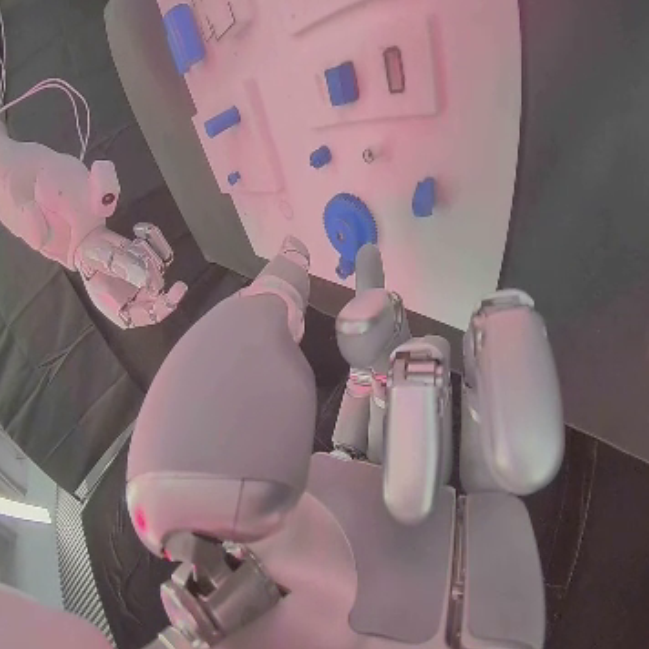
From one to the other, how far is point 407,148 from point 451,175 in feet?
0.12

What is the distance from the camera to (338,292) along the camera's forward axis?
0.32m

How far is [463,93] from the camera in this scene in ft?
0.36

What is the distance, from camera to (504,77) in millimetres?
89

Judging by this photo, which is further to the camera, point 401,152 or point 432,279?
point 432,279

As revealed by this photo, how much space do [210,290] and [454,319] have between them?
4.373 feet

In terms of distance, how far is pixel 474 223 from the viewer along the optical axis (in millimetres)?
155

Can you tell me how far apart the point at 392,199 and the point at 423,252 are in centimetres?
4.5

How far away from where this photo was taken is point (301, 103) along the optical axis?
0.599 feet

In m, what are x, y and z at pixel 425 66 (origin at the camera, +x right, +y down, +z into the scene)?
(0.060, -0.122, 0.110)

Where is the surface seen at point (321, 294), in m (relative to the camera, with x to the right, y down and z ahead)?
(-0.004, -0.035, 0.353)

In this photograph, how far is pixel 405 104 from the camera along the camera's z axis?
132 millimetres

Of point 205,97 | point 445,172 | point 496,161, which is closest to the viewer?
point 496,161

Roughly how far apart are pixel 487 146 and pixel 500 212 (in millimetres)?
37

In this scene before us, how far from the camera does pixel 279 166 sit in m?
0.25

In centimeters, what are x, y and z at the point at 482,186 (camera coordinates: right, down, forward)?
(10.6, -7.3, 13.7)

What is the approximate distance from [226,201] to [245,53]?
0.766 ft

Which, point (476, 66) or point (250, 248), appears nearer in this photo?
point (476, 66)

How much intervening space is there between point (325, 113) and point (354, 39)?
5.7 cm

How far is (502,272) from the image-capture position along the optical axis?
163mm

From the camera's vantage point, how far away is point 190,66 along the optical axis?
0.21m

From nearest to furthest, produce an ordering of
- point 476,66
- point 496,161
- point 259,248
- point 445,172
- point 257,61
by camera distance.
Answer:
point 476,66
point 496,161
point 445,172
point 257,61
point 259,248
